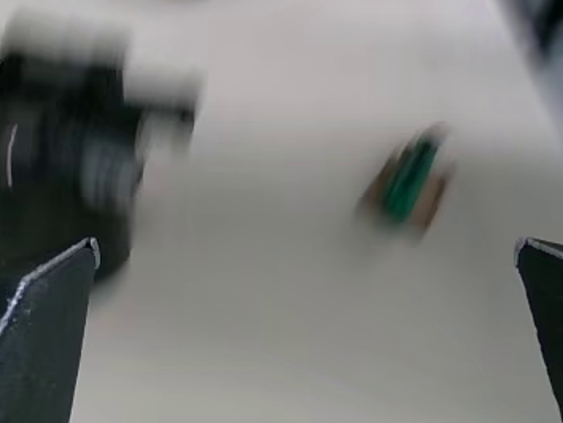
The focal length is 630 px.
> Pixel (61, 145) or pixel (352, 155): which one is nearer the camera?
Pixel (61, 145).
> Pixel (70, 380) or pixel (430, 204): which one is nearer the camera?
Pixel (70, 380).
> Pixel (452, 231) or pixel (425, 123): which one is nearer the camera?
Pixel (452, 231).
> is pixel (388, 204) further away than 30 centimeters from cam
No.
